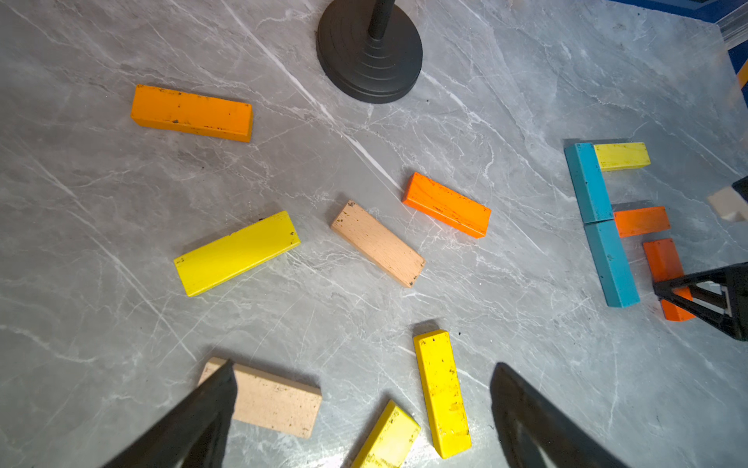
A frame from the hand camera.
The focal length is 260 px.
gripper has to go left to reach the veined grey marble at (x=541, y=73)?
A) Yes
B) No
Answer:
B)
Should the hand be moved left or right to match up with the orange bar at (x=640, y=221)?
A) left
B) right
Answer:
B)
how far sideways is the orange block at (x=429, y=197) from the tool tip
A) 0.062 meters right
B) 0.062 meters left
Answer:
A)
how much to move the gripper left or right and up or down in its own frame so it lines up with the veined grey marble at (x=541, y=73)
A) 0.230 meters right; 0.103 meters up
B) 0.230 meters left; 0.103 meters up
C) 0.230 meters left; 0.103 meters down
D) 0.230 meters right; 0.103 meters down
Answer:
A)
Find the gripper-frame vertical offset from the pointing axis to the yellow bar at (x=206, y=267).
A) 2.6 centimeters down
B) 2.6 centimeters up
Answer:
A)
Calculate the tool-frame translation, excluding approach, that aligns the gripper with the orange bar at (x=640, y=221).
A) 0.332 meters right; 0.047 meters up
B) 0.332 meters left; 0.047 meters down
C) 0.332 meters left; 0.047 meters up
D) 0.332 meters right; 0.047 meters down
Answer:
D)
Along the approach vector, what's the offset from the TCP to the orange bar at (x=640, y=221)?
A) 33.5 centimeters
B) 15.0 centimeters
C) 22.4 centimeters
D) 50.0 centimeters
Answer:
C)
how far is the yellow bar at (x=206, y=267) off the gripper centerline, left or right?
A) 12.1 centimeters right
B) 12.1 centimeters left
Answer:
B)
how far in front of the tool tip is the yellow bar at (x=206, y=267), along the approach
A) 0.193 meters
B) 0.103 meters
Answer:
B)
